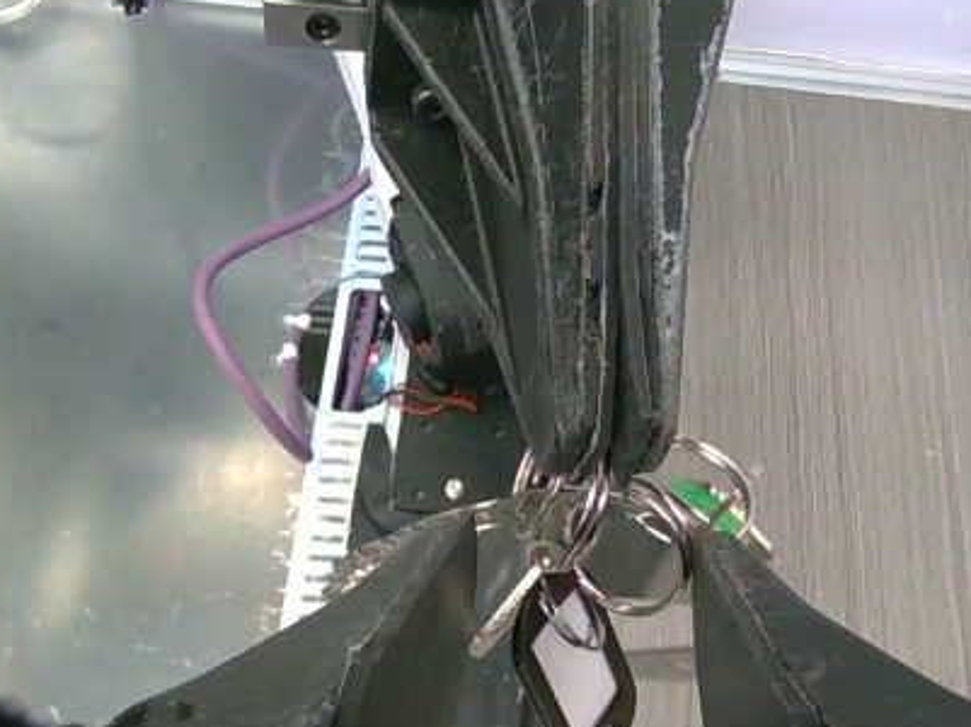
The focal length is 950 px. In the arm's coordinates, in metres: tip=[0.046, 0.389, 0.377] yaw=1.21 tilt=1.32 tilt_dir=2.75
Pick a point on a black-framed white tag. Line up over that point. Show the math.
Black-framed white tag: at (579, 687)
Spot straight below the gripper: (579, 547)
Offset right in the image ≈ 0.003 m
Offset up in the image ≈ -0.018 m
Image right, in the arm's axes = (cos(yaw), sin(yaw)) = (cos(1.21), sin(1.21)) = (0.353, 0.936)
Image up, in the arm's axes = (-sin(yaw), cos(yaw)) = (-0.936, 0.353)
Move = offset right × image right + offset up × image up = 0.003 × (0.353, 0.936) + (-0.018) × (-0.936, 0.353) = (0.018, -0.004) m
New position = tip + move = (0.046, 0.389) + (0.018, -0.004) = (0.064, 0.385) m
Length of the move = √(0.018² + (-0.004)²) = 0.018 m
Lined up before the move (within 0.02 m)? 0.018 < 0.02, so yes
